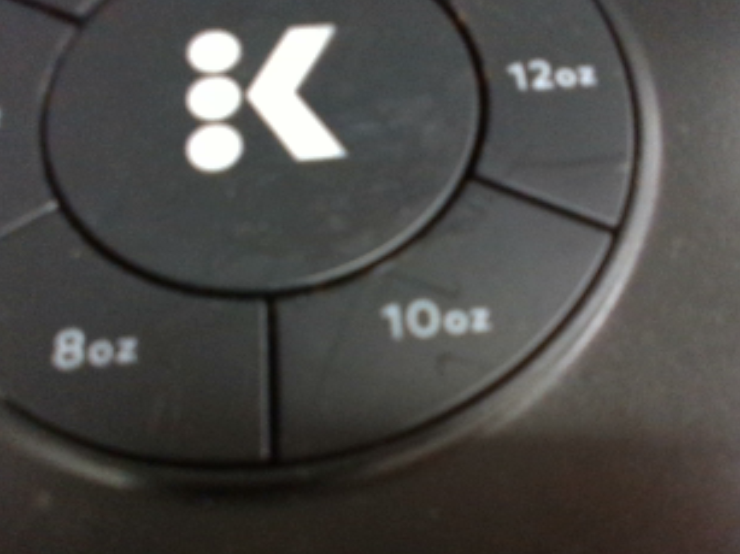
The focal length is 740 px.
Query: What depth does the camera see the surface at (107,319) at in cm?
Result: 6.1 cm
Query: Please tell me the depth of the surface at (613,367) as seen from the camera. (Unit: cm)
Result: 6.0 cm
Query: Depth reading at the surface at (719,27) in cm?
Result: 7.5 cm
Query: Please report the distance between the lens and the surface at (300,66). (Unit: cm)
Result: 7.1 cm
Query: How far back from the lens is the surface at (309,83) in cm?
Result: 7.0 cm
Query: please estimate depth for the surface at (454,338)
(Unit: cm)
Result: 6.0 cm
